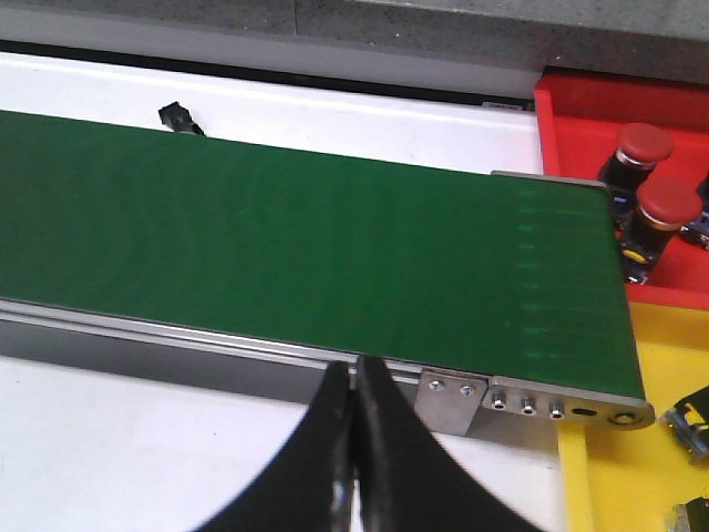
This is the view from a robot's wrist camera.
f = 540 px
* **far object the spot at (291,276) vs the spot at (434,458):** spot at (291,276)
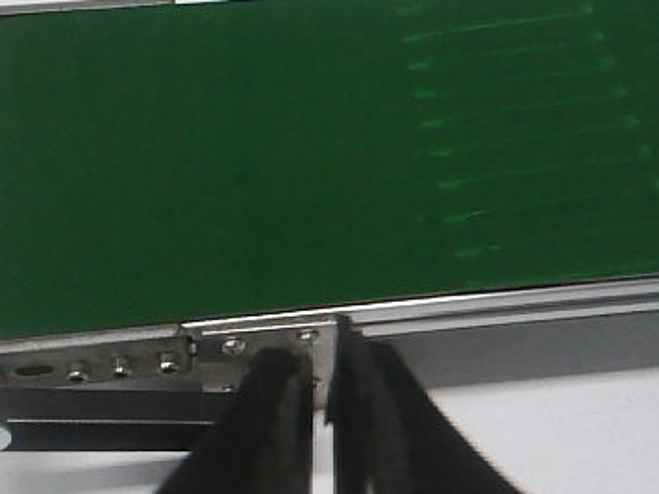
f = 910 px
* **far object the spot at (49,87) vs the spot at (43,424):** spot at (49,87)
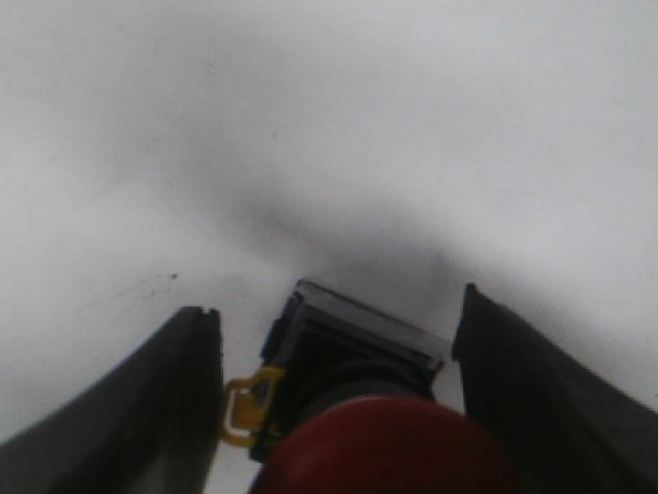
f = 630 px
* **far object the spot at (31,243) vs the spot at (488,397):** spot at (31,243)
